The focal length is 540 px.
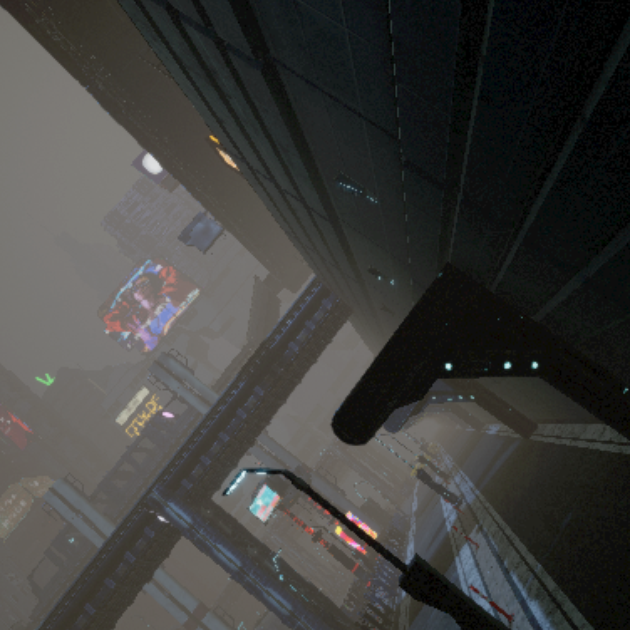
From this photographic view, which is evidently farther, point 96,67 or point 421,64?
point 96,67

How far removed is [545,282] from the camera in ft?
23.3

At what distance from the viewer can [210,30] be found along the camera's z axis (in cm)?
797

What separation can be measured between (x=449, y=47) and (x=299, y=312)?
23100mm

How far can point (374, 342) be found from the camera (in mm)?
39391

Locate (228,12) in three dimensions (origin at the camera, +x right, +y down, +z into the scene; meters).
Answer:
(-1.03, -3.76, 6.76)

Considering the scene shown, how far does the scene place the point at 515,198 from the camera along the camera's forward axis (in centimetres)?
565

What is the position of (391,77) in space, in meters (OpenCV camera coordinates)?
(0.86, -2.63, 5.76)

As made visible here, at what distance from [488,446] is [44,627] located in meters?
22.5

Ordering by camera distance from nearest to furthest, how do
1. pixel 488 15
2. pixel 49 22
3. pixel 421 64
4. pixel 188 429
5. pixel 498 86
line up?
pixel 488 15 → pixel 498 86 → pixel 421 64 → pixel 49 22 → pixel 188 429

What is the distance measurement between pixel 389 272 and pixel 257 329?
40.0m

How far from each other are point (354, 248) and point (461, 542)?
38.9ft

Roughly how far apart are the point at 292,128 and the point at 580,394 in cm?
674

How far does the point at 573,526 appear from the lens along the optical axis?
1028cm

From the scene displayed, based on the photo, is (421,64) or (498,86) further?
(421,64)

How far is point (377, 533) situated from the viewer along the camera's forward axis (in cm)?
4657

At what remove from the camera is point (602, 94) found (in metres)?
3.46

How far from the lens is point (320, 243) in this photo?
1717 centimetres

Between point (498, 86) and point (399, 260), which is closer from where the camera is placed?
point (498, 86)

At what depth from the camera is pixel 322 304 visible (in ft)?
90.0

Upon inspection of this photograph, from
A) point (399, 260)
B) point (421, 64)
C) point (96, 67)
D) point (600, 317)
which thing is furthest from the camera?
point (96, 67)

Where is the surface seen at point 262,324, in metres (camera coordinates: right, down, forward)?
(-4.79, 0.76, 54.11)

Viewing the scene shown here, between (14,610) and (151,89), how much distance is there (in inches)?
3163
